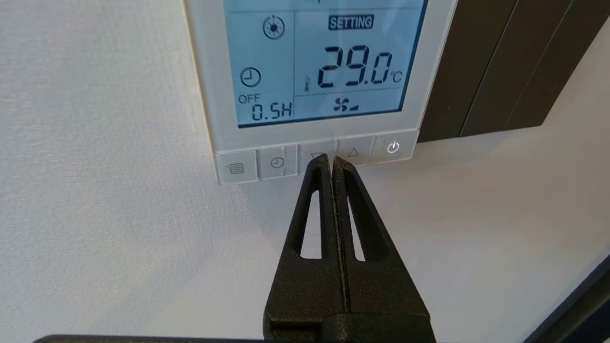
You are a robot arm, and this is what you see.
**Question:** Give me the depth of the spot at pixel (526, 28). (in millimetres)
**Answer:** 127 mm.

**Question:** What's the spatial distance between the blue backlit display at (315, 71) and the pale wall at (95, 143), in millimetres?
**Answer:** 88 mm.

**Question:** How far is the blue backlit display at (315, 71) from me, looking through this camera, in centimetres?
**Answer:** 10.7 cm.

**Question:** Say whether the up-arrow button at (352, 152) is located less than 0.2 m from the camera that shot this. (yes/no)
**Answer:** Yes.

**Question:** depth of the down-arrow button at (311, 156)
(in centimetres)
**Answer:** 12.7 cm.

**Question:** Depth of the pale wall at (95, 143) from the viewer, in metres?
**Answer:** 0.119 m.

